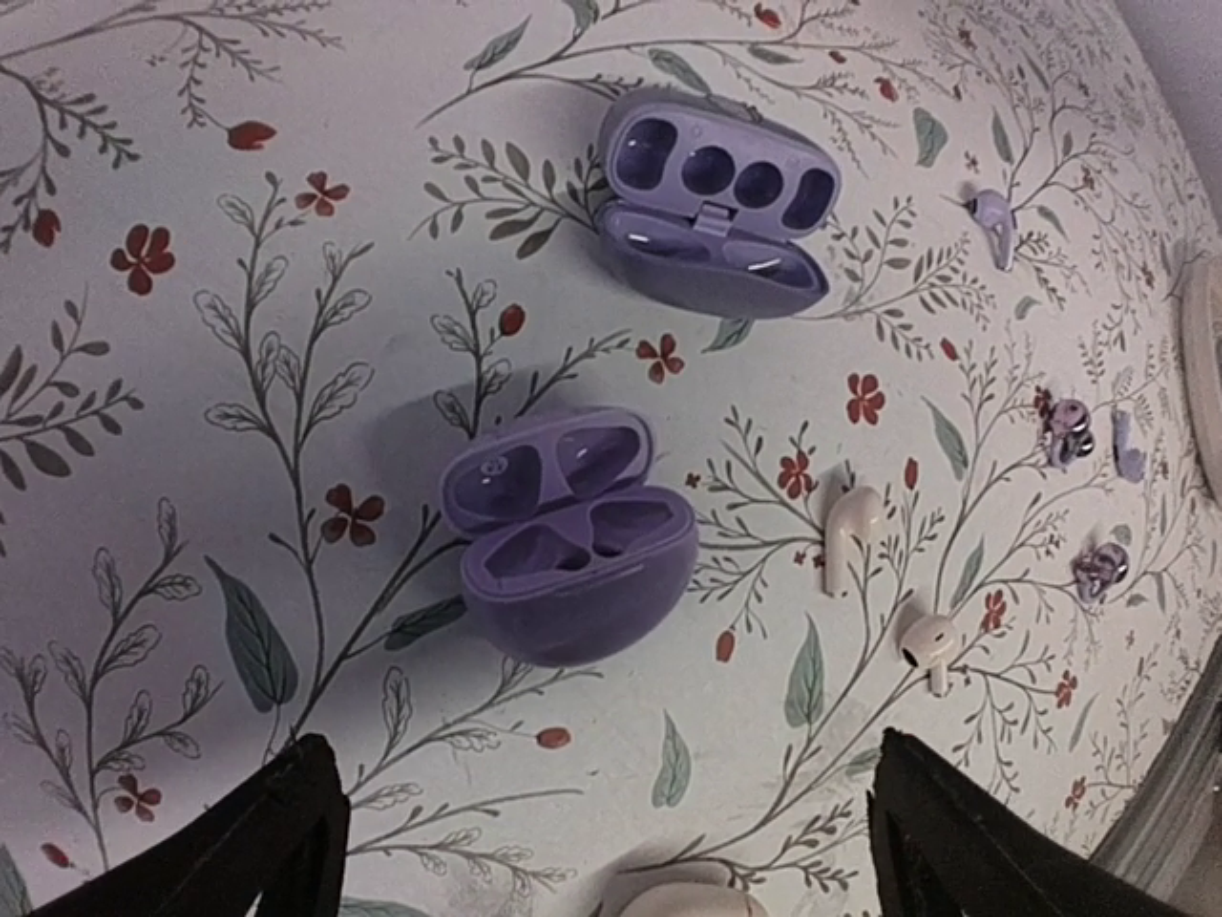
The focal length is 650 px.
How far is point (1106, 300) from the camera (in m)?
0.26
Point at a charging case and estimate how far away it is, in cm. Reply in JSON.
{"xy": [569, 537], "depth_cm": 12.6}
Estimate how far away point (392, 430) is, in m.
0.14
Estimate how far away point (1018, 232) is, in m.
0.23
